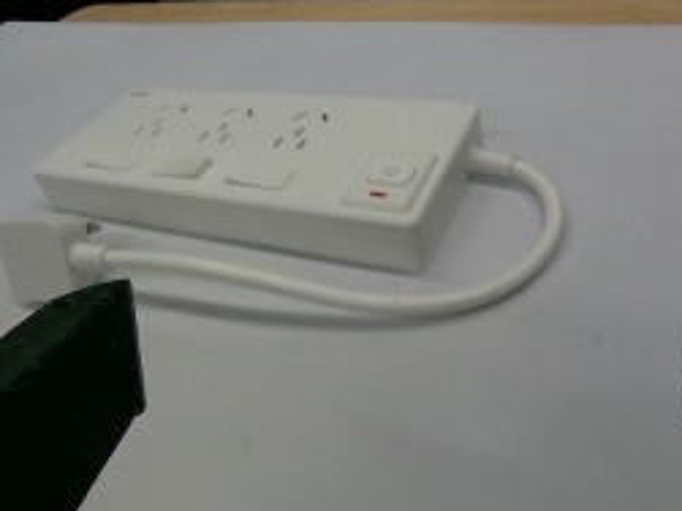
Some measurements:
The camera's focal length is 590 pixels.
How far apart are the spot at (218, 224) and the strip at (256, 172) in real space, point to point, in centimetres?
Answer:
around 2.8 cm
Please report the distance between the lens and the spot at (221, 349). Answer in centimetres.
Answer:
around 21.8 cm
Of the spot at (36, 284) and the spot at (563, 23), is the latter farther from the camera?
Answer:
yep
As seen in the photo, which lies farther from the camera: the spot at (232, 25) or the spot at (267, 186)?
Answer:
the spot at (232, 25)
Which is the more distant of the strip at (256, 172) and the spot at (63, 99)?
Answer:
the spot at (63, 99)
